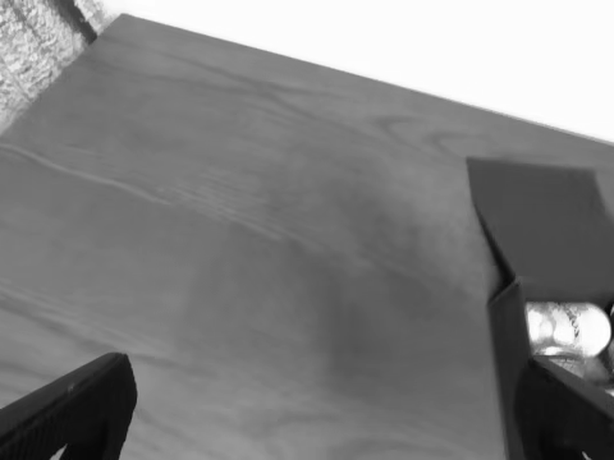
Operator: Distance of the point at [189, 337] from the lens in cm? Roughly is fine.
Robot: 48 centimeters
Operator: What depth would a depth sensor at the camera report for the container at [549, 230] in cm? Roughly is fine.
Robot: 53 centimeters
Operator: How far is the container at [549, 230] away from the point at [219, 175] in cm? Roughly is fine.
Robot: 45 centimeters
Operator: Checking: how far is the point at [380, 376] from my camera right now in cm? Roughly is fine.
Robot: 46 centimeters
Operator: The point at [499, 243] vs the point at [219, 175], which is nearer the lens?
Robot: The point at [499, 243]
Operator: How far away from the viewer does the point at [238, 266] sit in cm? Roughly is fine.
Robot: 52 centimeters
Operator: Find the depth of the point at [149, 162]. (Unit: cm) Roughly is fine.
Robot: 60 centimeters
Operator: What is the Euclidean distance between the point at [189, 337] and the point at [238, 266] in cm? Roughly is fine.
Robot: 10 centimeters
